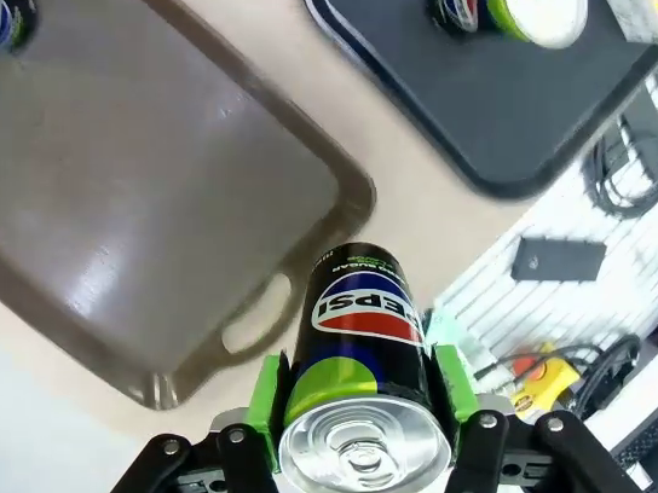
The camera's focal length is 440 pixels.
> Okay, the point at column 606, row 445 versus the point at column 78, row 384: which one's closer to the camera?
point at column 78, row 384
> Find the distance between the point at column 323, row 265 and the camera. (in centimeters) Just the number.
19.2
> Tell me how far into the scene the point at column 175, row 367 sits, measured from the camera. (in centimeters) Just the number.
37.4
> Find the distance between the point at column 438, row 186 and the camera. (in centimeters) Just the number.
33.0
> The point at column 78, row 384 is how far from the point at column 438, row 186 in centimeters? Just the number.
38.9
